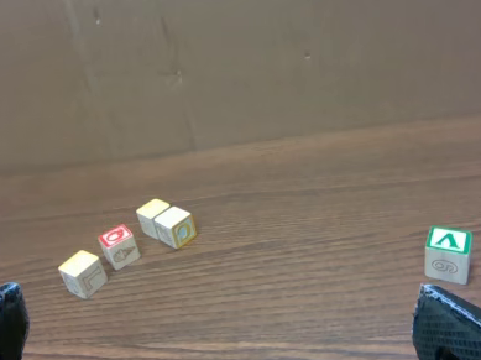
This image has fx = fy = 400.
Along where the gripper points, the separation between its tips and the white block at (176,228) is 280 mm.
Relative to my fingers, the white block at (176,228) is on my left.
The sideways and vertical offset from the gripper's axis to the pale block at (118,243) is 104 mm left and 177 mm down.
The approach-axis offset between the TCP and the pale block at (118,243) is 265 mm.
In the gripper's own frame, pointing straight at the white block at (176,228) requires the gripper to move down.
